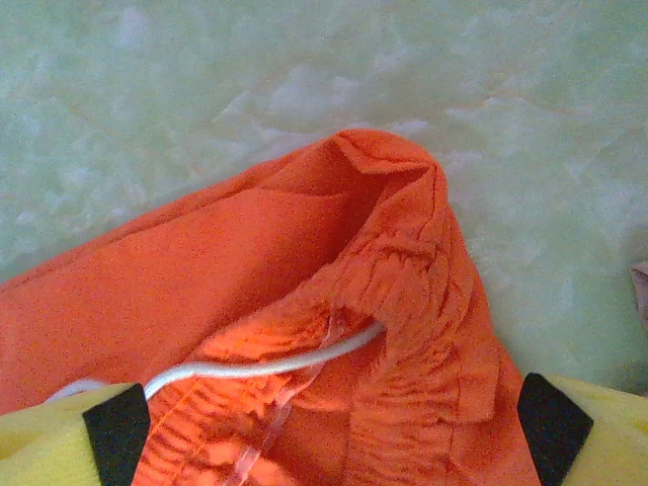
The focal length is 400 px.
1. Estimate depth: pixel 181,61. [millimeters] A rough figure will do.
193 millimeters
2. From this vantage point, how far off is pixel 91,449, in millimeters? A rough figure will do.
74 millimeters
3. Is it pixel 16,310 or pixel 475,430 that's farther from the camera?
Pixel 16,310
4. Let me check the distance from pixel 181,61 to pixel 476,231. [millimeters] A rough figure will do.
161 millimeters
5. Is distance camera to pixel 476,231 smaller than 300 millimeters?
Yes
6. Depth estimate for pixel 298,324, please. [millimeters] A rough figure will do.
146 millimeters
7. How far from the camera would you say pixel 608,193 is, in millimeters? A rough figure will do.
152 millimeters
